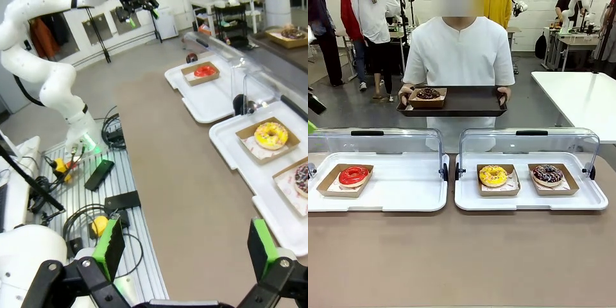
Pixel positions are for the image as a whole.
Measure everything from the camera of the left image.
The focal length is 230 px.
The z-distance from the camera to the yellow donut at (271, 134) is 23.6 inches.
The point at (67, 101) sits 35.2 inches from the camera.
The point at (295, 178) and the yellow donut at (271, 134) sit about 6.6 inches from each other.
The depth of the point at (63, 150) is 45.2 inches.
